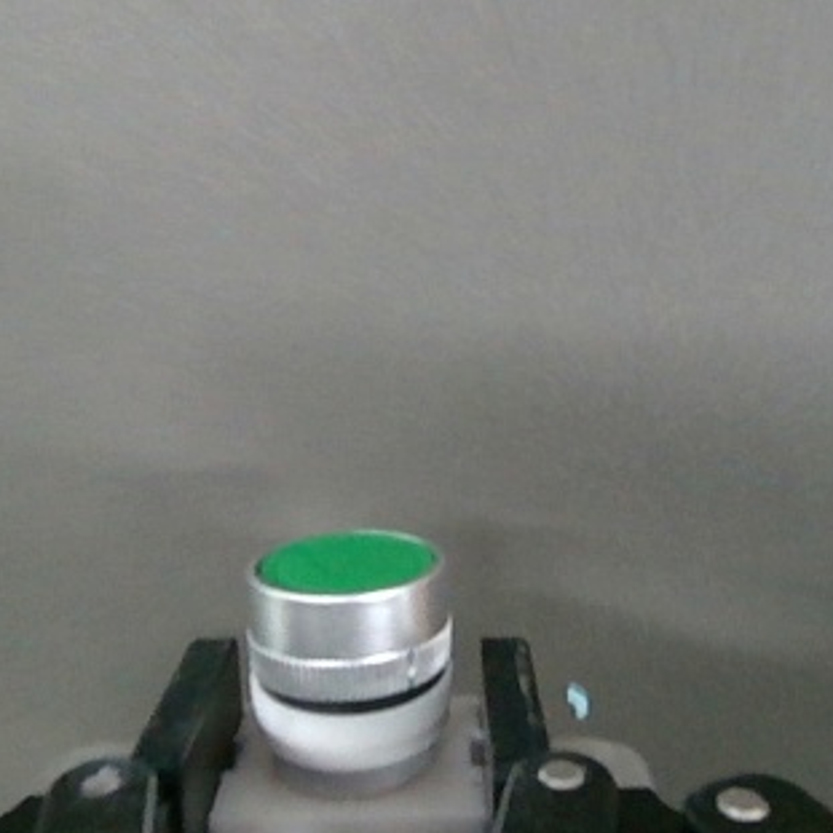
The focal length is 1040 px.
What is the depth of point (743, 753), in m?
0.216
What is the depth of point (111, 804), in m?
0.113
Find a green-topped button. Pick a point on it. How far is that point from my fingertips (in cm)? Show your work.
Where the fingertips would meet: at (360, 744), depth ≈ 16.4 cm
Green-topped button: at (338, 561), depth ≈ 14.7 cm
Ahead = object depth − fingertip depth = 14.7 − 16.4 = -1.7 cm
Right of the fingertips ≈ -0.2 cm
Down from the fingertips ≈ -3.3 cm
Distance = √(ahead² + right² + down²) = √((-1.7)² + (-0.2)² + (-3.3)²) = 3.7 cm
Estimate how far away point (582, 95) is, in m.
0.189
